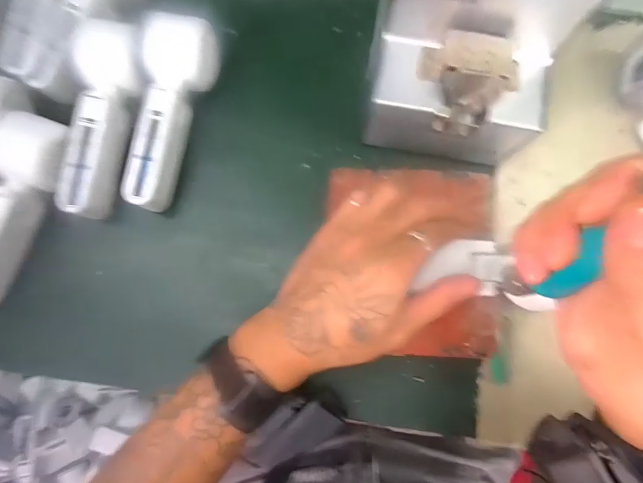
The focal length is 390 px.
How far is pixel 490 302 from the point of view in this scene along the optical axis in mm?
291

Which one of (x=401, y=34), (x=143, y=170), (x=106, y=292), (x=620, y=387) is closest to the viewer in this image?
(x=620, y=387)

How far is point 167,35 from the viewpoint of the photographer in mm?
317

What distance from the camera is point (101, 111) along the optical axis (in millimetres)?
321

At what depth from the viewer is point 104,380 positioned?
363 mm

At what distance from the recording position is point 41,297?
1.120 feet

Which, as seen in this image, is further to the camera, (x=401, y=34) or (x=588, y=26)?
(x=588, y=26)

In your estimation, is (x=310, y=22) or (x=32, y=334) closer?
(x=32, y=334)

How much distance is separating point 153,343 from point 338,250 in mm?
223

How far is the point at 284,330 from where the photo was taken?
0.843 ft

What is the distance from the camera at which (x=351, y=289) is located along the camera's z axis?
0.24 metres

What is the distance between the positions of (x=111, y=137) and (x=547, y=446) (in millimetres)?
386

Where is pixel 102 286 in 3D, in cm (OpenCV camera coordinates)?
(-20.3, 4.2, 35.6)

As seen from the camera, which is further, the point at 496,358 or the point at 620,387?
the point at 496,358

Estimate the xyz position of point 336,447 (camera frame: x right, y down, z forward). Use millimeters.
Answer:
(17, 232, 437)

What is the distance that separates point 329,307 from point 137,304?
0.21 m

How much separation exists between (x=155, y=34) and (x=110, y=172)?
118 mm

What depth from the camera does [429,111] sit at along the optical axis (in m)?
0.28

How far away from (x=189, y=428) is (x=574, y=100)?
437 mm

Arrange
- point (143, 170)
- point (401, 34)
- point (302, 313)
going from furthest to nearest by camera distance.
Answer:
point (143, 170) > point (401, 34) > point (302, 313)

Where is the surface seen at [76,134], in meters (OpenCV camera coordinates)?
(-0.197, -0.085, 0.311)

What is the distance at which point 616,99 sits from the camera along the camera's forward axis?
0.37 m

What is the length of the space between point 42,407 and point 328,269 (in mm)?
640
